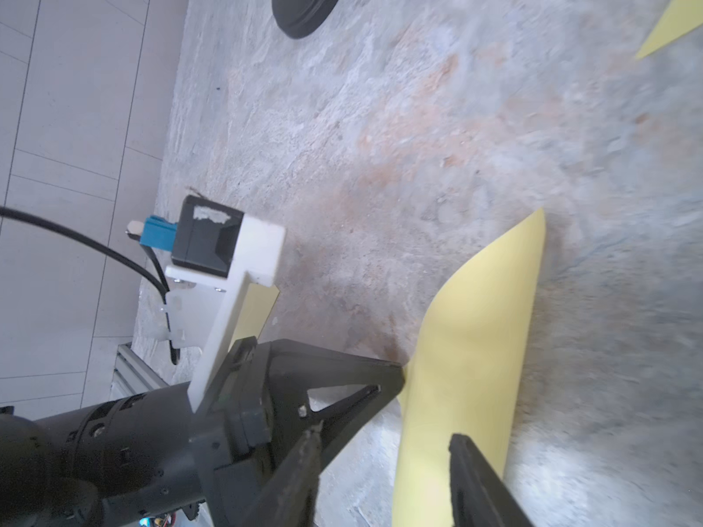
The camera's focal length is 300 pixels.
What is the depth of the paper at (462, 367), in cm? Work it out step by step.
Real size ≈ 6.0 cm
Opposite edges: (410, 358), (521, 377)
Size in pixels = sqrt((521 - 410)^2 + (377 - 358)^2) = 113 px
Depth = focal length * real size / size in pixels = 300 * 6.0 / 113 = 15.9 cm
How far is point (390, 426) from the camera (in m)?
0.198
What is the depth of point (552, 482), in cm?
14.1
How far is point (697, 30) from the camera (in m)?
0.129
